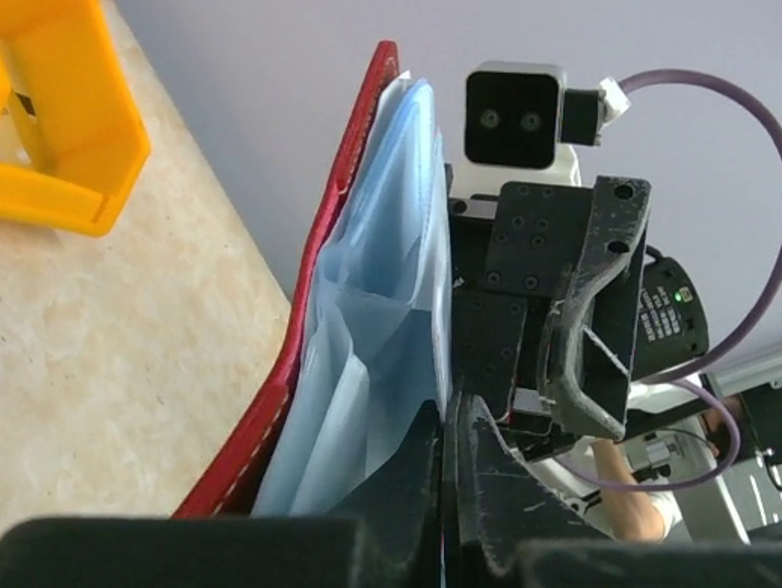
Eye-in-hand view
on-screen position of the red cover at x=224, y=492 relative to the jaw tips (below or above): Below
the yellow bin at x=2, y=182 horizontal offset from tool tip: Left: 23.5 cm
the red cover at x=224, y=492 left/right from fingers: Left: 3.5 cm
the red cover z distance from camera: 9.8 cm
